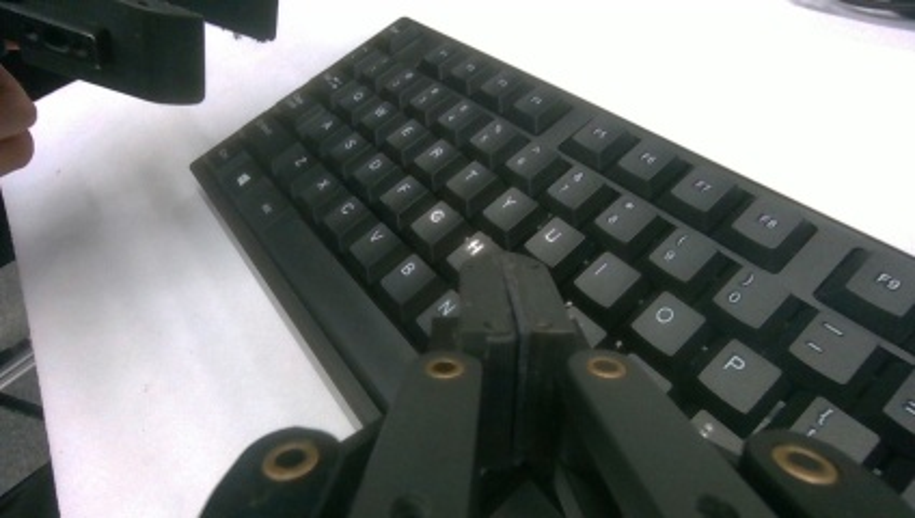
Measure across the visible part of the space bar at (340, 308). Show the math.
Actual size ≈ 1.6 cm
Opposite edges: (319, 324), (362, 292)
Size in pixels = √((362 − 319)² + (324 − 292)²) = 54 px
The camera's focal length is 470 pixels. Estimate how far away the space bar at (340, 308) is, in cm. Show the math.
Depth = focal length × actual size ÷ size in pixels = 470 × 1.6 ÷ 54 = 13.9 cm
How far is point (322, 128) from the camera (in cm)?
19.4
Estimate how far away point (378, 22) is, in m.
0.275
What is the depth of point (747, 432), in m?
0.101
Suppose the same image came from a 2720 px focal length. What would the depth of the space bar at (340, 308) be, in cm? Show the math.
Depth = focal length × actual size ÷ size in pixels = 2720 × 1.6 ÷ 54 = 80.6 cm
